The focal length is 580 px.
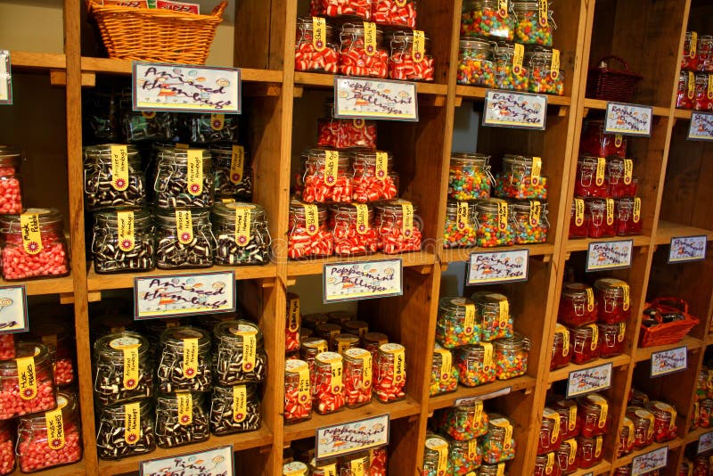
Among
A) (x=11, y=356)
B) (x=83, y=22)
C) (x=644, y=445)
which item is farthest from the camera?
(x=644, y=445)

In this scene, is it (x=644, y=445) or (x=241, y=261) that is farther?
(x=644, y=445)

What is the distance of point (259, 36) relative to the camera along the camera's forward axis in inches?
69.6

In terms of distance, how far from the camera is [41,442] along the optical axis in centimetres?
151

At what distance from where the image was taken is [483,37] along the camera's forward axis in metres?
1.96

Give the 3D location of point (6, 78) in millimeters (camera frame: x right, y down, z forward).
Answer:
(-778, -354, 1299)

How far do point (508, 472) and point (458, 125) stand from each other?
4.85 feet

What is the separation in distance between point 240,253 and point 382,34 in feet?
2.67

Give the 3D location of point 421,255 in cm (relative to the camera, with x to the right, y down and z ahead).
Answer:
(22, 6, 195)

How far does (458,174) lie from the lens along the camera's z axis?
2025mm

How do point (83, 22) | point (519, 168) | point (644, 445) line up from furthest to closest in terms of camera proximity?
point (644, 445) > point (519, 168) > point (83, 22)

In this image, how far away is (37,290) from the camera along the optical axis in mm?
1426

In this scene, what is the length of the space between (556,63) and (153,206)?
1.46 m

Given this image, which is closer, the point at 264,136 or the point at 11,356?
the point at 11,356

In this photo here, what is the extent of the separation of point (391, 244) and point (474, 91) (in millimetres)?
564

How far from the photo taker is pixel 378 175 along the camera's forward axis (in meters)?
1.87

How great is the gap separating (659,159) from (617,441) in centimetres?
125

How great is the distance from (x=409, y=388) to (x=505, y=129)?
3.68ft

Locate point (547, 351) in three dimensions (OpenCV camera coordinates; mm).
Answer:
(755, 449, 2305)

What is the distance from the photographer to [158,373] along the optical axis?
5.37ft

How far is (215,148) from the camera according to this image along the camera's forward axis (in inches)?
70.1

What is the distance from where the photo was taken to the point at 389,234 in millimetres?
1897
